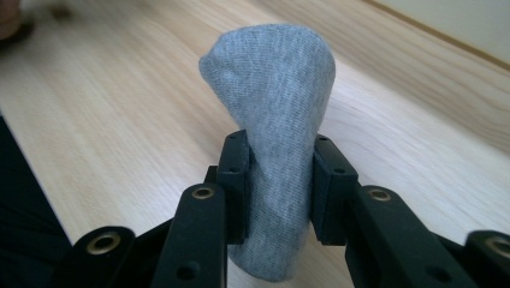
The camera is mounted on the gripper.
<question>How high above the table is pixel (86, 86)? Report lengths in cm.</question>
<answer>0.0</answer>
